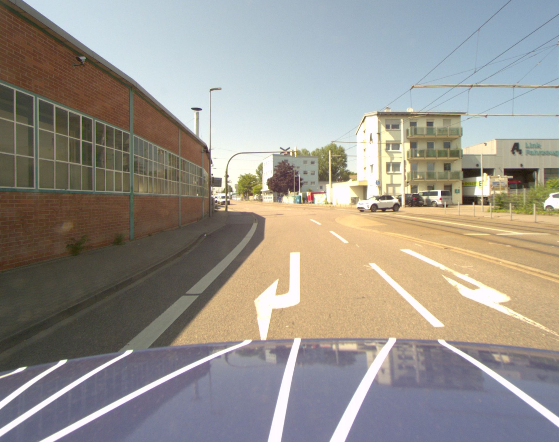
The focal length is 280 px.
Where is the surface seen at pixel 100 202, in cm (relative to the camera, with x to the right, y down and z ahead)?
(-492, -54, 814)

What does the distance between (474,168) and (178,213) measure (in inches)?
1654

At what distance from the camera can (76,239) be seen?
7424mm

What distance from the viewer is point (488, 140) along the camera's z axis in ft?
115

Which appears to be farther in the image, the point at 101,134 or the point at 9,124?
the point at 101,134

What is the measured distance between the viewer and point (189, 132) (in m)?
15.4

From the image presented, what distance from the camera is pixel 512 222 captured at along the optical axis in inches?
552

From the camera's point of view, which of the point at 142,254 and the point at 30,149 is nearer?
the point at 30,149

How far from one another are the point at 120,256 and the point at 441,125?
126ft

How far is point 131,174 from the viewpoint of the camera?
946 cm

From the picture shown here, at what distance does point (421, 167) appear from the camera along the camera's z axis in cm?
3426

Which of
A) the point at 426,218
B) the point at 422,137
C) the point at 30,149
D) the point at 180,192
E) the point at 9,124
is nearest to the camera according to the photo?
the point at 9,124

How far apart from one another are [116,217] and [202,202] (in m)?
10.5

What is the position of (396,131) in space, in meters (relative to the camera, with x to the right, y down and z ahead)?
(15.07, -11.42, 34.01)

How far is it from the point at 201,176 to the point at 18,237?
43.7 ft

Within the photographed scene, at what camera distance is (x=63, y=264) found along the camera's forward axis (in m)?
7.00

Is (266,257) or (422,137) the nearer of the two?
(266,257)

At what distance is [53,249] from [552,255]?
1190cm

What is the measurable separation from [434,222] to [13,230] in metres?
16.7

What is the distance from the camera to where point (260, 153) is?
3064 centimetres

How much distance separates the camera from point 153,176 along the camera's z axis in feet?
40.5

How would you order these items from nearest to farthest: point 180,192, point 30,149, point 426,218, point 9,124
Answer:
point 9,124
point 30,149
point 180,192
point 426,218

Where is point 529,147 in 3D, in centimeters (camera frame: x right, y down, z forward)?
(3265, -950, 3366)
